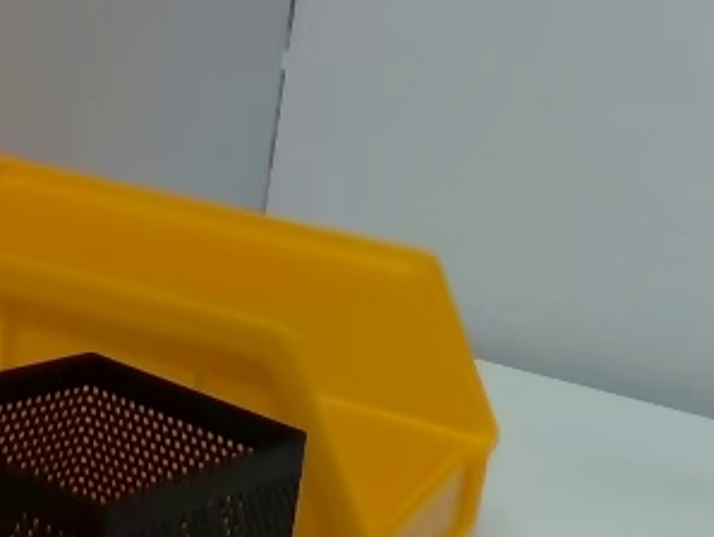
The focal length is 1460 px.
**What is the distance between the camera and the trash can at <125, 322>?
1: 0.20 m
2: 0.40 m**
2: 0.40 m

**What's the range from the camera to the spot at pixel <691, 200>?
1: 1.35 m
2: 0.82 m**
2: 0.82 m

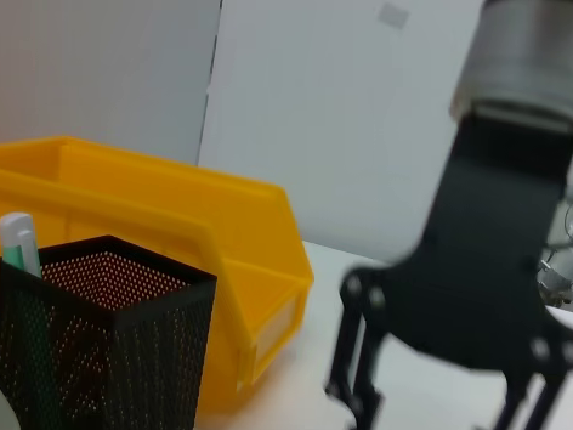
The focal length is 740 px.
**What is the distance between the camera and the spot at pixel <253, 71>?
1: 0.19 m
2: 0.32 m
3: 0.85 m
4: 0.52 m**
3: 0.85 m

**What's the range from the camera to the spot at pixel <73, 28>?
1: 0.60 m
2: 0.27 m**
1: 0.60 m

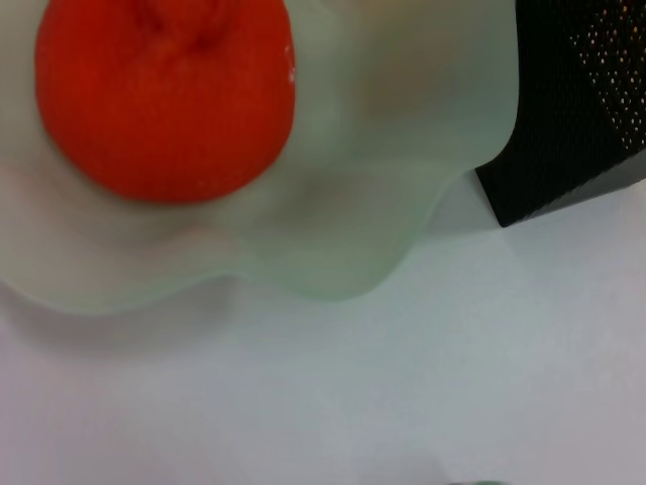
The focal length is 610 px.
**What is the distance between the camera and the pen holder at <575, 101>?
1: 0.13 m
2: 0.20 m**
2: 0.20 m

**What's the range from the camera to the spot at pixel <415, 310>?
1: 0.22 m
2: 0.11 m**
1: 0.22 m

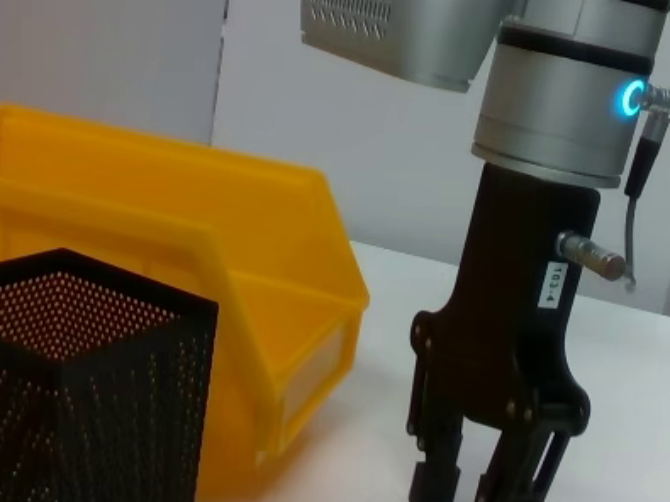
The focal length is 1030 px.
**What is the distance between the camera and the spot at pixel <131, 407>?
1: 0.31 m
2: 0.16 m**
1: 0.31 m

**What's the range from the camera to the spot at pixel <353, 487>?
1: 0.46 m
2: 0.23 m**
1: 0.46 m

